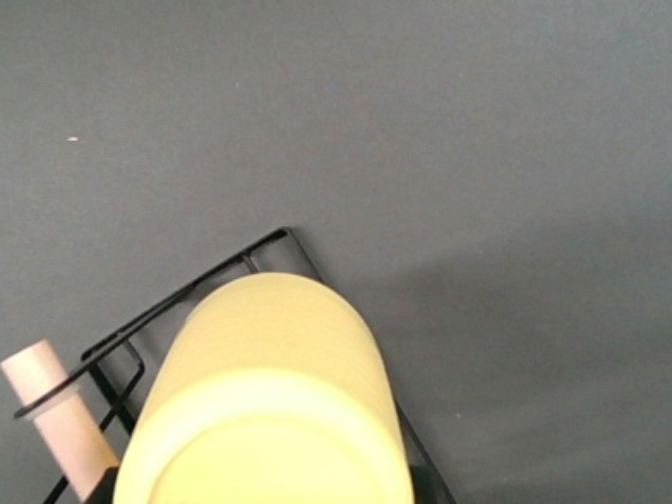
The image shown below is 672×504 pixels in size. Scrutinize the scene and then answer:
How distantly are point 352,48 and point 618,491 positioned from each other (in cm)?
27.3

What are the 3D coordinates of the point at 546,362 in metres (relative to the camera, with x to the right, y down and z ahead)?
(0.110, 0.058, 0.352)

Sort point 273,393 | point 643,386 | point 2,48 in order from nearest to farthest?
point 273,393
point 2,48
point 643,386

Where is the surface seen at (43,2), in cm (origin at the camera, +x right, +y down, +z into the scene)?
(-14.8, -12.7, 33.1)

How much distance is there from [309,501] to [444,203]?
0.238 m

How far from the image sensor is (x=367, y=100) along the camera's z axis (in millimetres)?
339

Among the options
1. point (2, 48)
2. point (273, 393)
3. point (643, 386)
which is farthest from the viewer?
point (643, 386)

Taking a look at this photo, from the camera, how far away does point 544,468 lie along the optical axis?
0.358 meters

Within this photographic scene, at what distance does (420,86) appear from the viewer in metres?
0.339

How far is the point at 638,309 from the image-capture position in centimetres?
35.1

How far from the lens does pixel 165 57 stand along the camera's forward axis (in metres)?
0.335

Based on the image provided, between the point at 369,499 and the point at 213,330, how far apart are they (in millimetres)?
53

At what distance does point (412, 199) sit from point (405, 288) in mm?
46

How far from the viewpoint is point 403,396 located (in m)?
0.352

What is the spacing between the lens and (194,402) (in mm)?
123

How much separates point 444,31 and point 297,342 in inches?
9.50

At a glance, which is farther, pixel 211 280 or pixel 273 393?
pixel 211 280

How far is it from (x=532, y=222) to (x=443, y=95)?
79 millimetres

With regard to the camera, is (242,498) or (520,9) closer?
(242,498)

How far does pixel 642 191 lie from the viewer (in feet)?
1.133

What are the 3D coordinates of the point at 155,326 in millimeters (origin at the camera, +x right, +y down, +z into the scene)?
(-96, 40, 347)

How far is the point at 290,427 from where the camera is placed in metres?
0.123

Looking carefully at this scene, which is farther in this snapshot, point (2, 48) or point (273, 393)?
point (2, 48)
